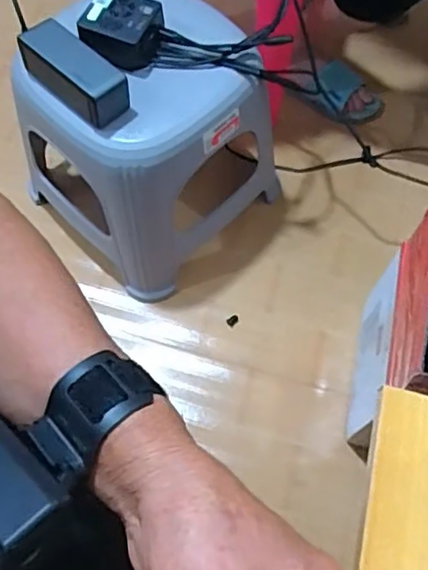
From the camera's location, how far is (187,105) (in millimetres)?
657

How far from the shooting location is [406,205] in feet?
2.969

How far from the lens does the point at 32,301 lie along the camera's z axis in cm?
29.5

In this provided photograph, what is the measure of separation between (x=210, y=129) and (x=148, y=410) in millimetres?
458

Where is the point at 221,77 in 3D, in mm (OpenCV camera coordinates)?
(9, -242, 672)

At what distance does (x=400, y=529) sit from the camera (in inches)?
12.25

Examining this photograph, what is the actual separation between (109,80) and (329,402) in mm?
513

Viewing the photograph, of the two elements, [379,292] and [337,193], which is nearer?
[379,292]

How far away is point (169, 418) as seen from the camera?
10.74 inches

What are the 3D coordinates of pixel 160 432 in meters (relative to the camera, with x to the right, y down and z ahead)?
(-0.023, 0.063, 0.265)

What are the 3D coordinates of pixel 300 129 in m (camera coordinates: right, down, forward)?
(0.147, -0.264, 0.983)

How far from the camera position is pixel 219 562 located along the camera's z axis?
228mm

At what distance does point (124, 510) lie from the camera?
0.265 m

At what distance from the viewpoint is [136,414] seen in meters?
0.267

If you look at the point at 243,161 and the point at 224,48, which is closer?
the point at 224,48

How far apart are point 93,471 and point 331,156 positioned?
32.70 inches

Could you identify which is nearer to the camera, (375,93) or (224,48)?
(224,48)

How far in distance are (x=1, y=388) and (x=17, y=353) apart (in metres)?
0.023

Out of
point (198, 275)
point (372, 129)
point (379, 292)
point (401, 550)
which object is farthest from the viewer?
point (372, 129)

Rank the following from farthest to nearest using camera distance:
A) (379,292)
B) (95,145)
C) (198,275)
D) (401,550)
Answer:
(198,275)
(379,292)
(95,145)
(401,550)

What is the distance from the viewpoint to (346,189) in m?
0.949

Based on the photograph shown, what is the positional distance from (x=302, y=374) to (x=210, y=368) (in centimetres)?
12.8

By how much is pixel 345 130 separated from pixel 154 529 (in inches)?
34.47
